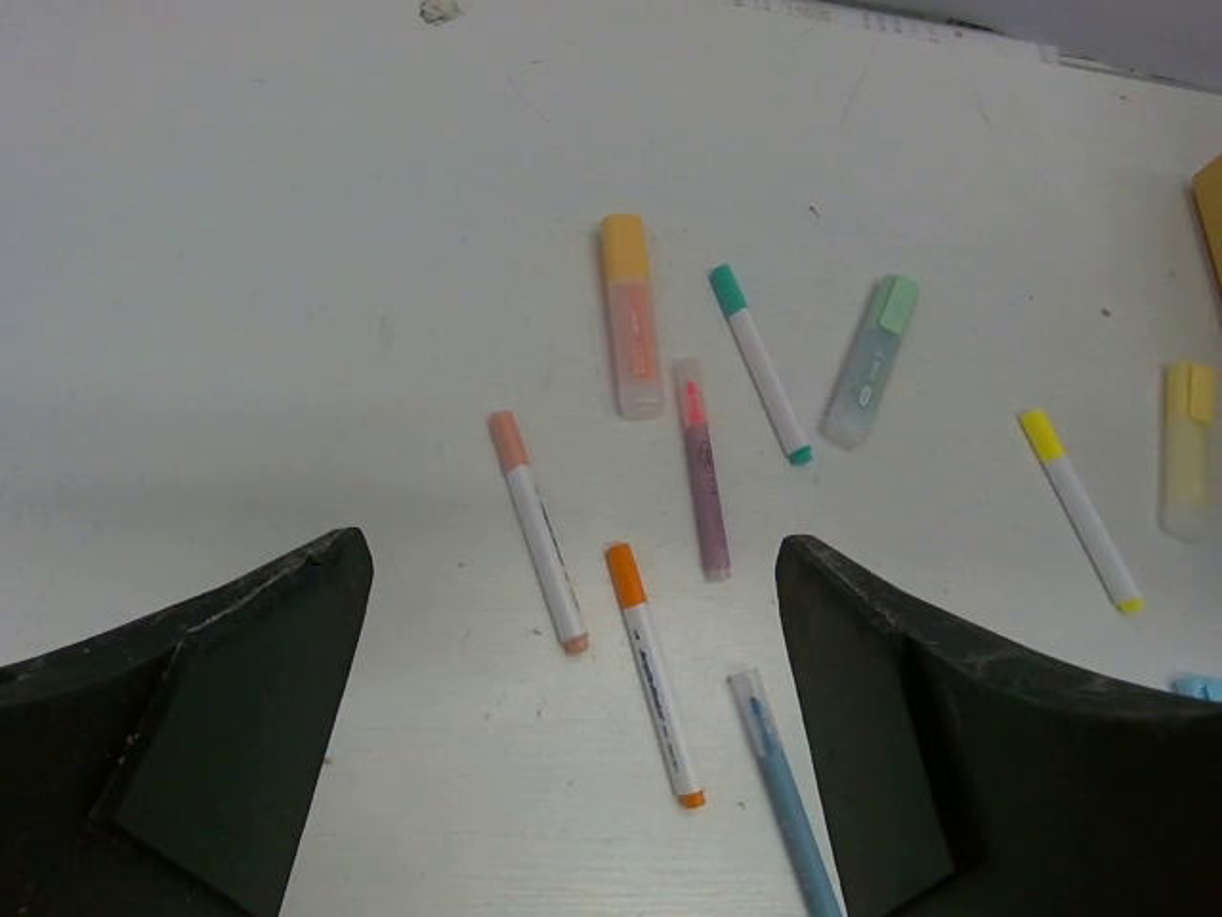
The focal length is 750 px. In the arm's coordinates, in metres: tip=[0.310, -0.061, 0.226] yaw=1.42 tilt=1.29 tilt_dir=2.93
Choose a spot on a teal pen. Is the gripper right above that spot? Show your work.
Teal pen: at (749, 688)
Where the gripper would land: (488, 678)
Offset right in the image ≈ 0.123 m
Offset up in the image ≈ 0.000 m
Image right, in the arm's axes = (cos(yaw), sin(yaw)) = (cos(1.42), sin(1.42)) = (0.150, 0.989)
Image up, in the arm's axes = (-sin(yaw), cos(yaw)) = (-0.989, 0.150)
Move = offset right * image right + offset up * image up = 0.123 * (0.150, 0.989) + 0.000 * (-0.989, 0.150) = (0.018, 0.122) m
New position = tip + move = (0.310, -0.061) + (0.018, 0.122) = (0.328, 0.061) m
Length of the move = sqrt(0.018^2 + 0.122^2) = 0.123 m
Lined up (within 0.02 m)? 0.123 >= 0.02, so no
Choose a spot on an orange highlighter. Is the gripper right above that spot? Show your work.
Orange highlighter: at (646, 650)
Where the gripper would land: (488, 678)
Offset right in the image ≈ 0.073 m
Offset up in the image ≈ 0.015 m
Image right, in the arm's axes = (cos(yaw), sin(yaw)) = (cos(1.42), sin(1.42)) = (0.150, 0.989)
Image up, in the arm's axes = (-sin(yaw), cos(yaw)) = (-0.989, 0.150)
Move = offset right * image right + offset up * image up = 0.073 * (0.150, 0.989) + 0.015 * (-0.989, 0.150) = (-0.004, 0.074) m
New position = tip + move = (0.310, -0.061) + (-0.004, 0.074) = (0.306, 0.013) m
Length of the move = sqrt((-0.004)^2 + 0.074^2) = 0.074 m
Lined up (within 0.02 m)? 0.074 >= 0.02, so no
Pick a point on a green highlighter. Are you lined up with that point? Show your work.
Green highlighter: at (888, 316)
Where the gripper would land: (488, 678)
Offset right in the image ≈ 0.213 m
Offset up in the image ≈ 0.206 m
Image right, in the arm's axes = (cos(yaw), sin(yaw)) = (cos(1.42), sin(1.42)) = (0.150, 0.989)
Image up, in the arm's axes = (-sin(yaw), cos(yaw)) = (-0.989, 0.150)
Move = offset right * image right + offset up * image up = 0.213 * (0.150, 0.989) + 0.206 * (-0.989, 0.150) = (-0.172, 0.242) m
New position = tip + move = (0.310, -0.061) + (-0.172, 0.242) = (0.138, 0.181) m
Length of the move = sqrt((-0.172)^2 + 0.242^2) = 0.297 m
Lined up (within 0.02 m)? 0.297 >= 0.02, so no
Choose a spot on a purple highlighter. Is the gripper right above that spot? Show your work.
Purple highlighter: at (707, 501)
Where the gripper would land: (488, 678)
Offset right in the image ≈ 0.104 m
Offset up in the image ≈ 0.091 m
Image right, in the arm's axes = (cos(yaw), sin(yaw)) = (cos(1.42), sin(1.42)) = (0.150, 0.989)
Image up, in the arm's axes = (-sin(yaw), cos(yaw)) = (-0.989, 0.150)
Move = offset right * image right + offset up * image up = 0.104 * (0.150, 0.989) + 0.091 * (-0.989, 0.150) = (-0.074, 0.117) m
New position = tip + move = (0.310, -0.061) + (-0.074, 0.117) = (0.236, 0.056) m
Length of the move = sqrt((-0.074)^2 + 0.117^2) = 0.138 m
Lined up (within 0.02 m)? 0.138 >= 0.02, so no
